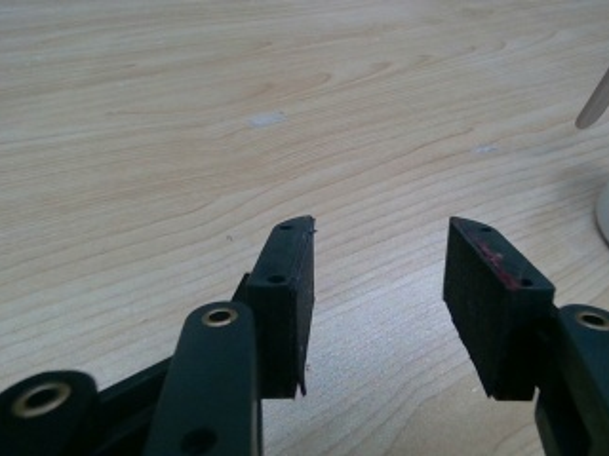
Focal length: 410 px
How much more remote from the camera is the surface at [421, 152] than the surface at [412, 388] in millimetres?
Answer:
90 mm
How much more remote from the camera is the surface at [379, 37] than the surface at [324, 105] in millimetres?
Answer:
76 mm
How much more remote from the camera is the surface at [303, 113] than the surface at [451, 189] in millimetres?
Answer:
46 mm
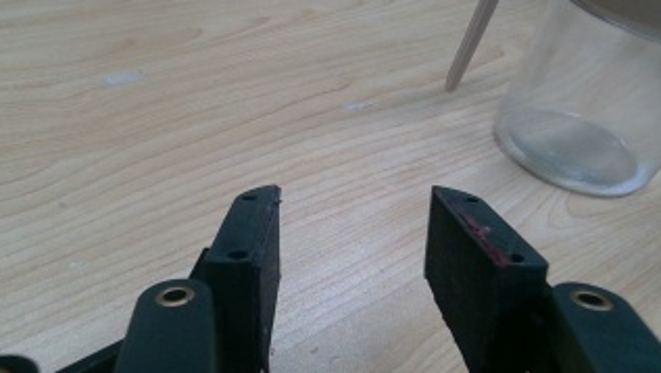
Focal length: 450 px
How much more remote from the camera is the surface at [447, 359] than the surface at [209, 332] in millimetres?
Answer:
86 mm
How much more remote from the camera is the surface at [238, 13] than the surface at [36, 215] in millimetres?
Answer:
147 mm
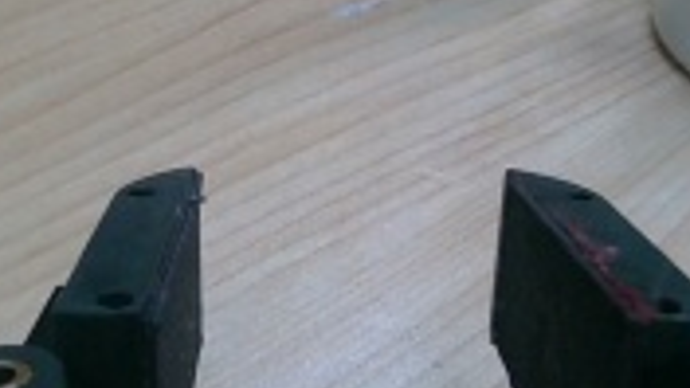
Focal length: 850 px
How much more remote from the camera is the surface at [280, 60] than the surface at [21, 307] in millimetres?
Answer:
55 mm
